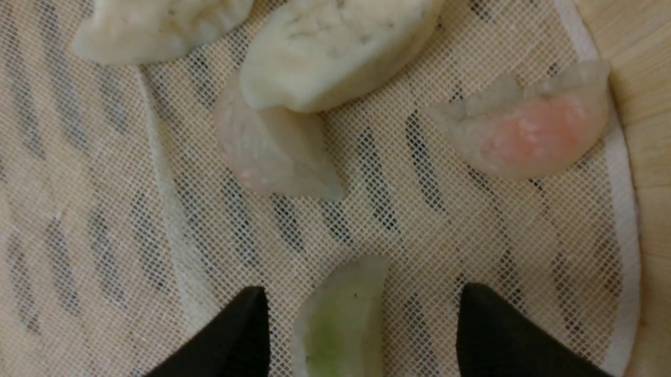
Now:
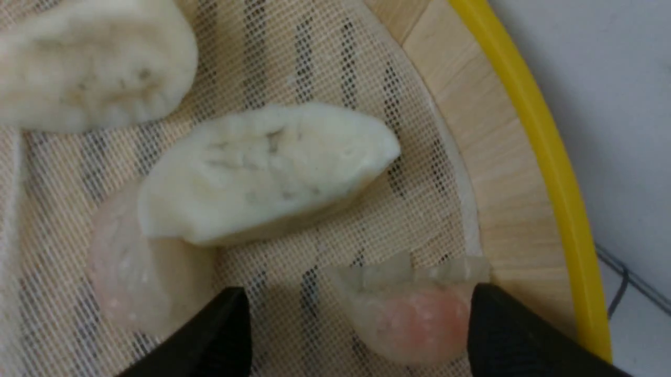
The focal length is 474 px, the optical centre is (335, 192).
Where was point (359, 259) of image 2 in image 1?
[459, 93]
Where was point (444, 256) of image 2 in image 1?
[553, 65]
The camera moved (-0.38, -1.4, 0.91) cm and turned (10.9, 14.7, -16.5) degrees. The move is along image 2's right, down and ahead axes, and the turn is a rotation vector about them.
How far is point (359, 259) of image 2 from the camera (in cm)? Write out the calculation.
Match in image 1: (459, 93)
Lens distortion: small
Without the rotation = (459, 93) rotated by (-10.9, -14.7, 16.5) degrees = (344, 206)
Disparity in y = 206 - 259 = -53 px
Pixels from centre = 206 - 192 = 14 px
Depth = (focal length * move down - pixels from centre * move ahead) / disparity = (474 * (-1.4) - 14 * 0.91) / (-53) = (-663.6 - 12.74) / (-53) = -676.34 / (-53) = 12.8 cm
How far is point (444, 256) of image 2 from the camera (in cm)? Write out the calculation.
Match in image 1: (553, 65)
Lens distortion: small
Without the rotation = (553, 65) rotated by (-10.9, -14.7, 16.5) degrees = (428, 207)
Disparity in y = 207 - 256 = -49 px
Pixels from centre = 207 - 192 = 15 px
Depth = (focal length * move down - pixels from centre * move ahead) / disparity = (474 * (-1.4) - 15 * 0.91) / (-49) = (-663.6 - 13.65) / (-49) = -677.25 / (-49) = 13.8 cm
